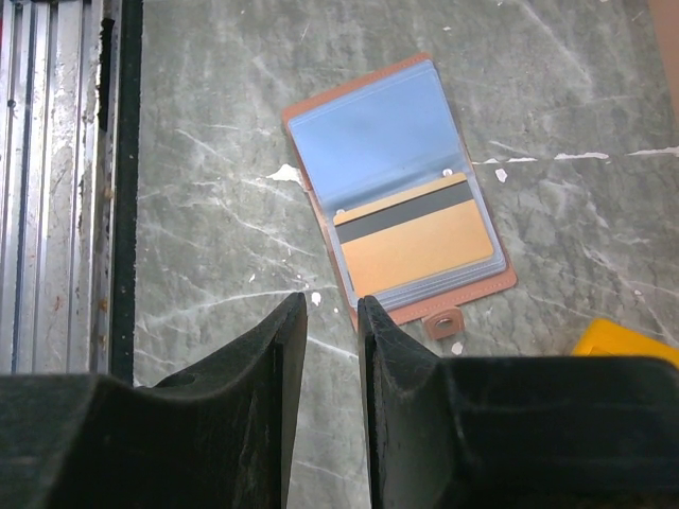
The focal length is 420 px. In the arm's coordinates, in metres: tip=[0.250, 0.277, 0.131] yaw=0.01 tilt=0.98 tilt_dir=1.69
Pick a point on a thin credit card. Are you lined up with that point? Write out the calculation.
Thin credit card: pixel (416, 233)
Spot straight below the gripper: (374, 295)
Error right in the image ≈ 0.027 m
Error up in the image ≈ 0.037 m
Image right, in the arm's axes = (cos(yaw), sin(yaw)) = (cos(0.01), sin(0.01)) = (1.000, 0.010)
Image up, in the arm's axes = (-sin(yaw), cos(yaw)) = (-0.010, 1.000)
Move = error right × image right + error up × image up = 0.027 × (1.000, 0.010) + 0.037 × (-0.010, 1.000) = (0.027, 0.037) m
Goal = tip + move = (0.250, 0.277) + (0.027, 0.037) = (0.277, 0.314) m
Length of the move = √(0.027² + 0.037²) = 0.046 m
Lined up (within 0.02 m)? 0.046 ≥ 0.02, so no
